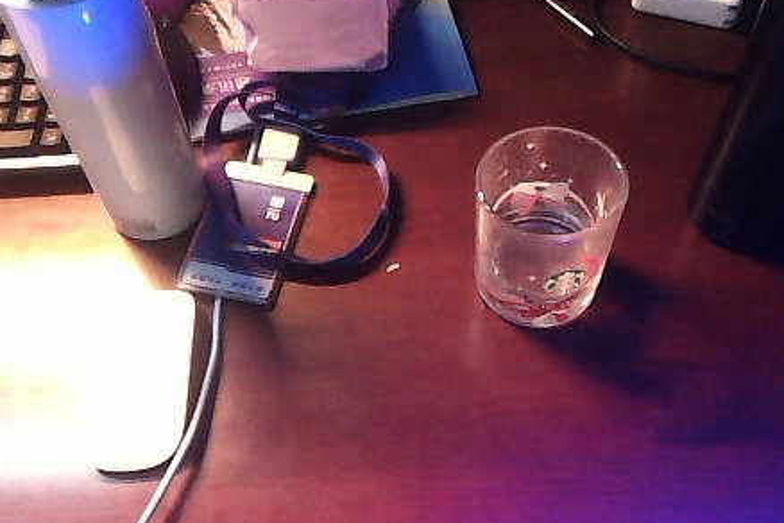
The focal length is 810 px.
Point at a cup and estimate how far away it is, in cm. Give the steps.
Location: (550, 181)
Opposite edges: (549, 327), (553, 128)
Size in pixels = sqrt((553 - 549)^2 + (327 - 128)^2) = 199 px
Real size ≈ 11.4 cm
Depth = focal length * real size / size in pixels = 810 * 11.4 / 199 = 46.4 cm
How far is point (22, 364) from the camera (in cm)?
47.2
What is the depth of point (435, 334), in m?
0.478
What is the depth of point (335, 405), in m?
0.453
